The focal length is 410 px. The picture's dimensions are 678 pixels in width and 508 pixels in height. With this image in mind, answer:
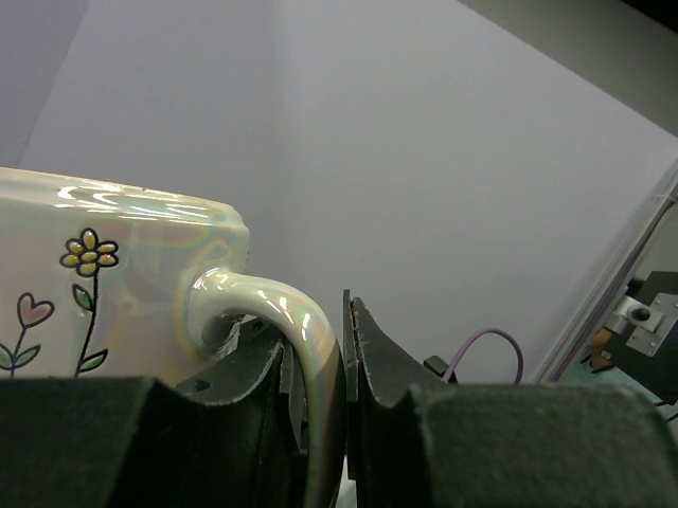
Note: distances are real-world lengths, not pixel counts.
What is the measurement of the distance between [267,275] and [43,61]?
52.9cm

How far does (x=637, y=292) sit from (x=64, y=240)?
0.96 meters

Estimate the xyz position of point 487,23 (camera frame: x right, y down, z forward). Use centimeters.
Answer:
(23.9, -39.3, 68.7)

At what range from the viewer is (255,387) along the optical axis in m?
0.07

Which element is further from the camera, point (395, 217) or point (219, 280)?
point (395, 217)

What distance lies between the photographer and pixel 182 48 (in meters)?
0.72

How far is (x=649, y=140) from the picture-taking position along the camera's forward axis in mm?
700

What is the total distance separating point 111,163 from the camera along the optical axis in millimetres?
752

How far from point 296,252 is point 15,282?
66.7 centimetres

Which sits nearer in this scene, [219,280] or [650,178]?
[219,280]

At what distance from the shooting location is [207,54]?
0.72 m

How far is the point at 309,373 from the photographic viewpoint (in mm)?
96

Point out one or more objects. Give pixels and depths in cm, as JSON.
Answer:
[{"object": "handle", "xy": [278, 309], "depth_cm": 10.0}]

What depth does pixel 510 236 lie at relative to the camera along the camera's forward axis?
2.407 ft

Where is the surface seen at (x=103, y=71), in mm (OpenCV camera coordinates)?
(-433, -332, 729)

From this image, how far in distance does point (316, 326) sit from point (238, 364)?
0.068 feet

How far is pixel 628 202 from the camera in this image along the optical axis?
28.19 inches

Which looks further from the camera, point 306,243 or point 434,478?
point 306,243
